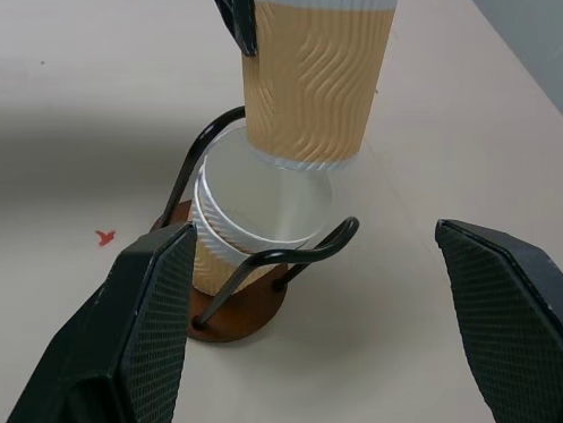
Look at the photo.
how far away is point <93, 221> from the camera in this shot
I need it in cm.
It's about 29.8 centimetres away.

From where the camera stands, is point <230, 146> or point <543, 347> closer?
Point <543, 347> is the nearer one.

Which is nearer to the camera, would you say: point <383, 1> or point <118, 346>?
The closer one is point <118, 346>.

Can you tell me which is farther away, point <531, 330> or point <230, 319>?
That's point <230, 319>.

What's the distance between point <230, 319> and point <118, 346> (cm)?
I'd say 23.5 centimetres.

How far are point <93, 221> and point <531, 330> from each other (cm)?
~28.1 centimetres

